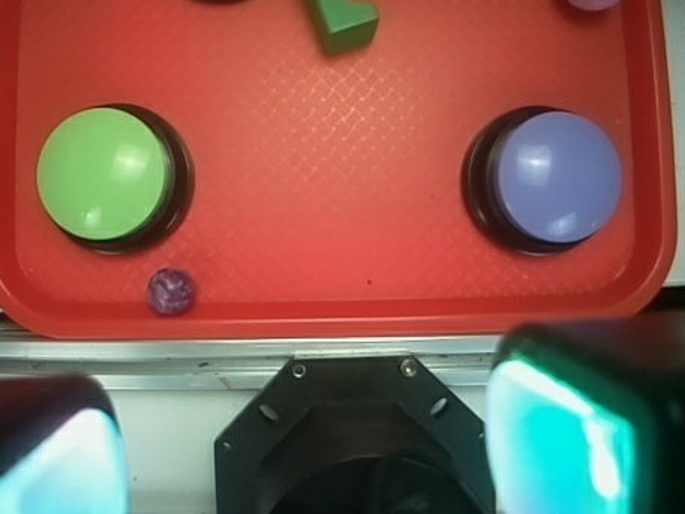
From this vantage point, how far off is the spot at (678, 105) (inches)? The depth is 12.0 in.
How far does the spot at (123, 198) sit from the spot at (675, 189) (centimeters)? That's roughly 31.5 cm.
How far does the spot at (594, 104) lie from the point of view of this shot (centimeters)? Close to 29.9 cm.
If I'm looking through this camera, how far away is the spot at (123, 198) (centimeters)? I'd say 24.9 cm.
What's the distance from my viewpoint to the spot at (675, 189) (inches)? I'd estimate 11.5 in.
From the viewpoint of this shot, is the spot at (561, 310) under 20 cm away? no
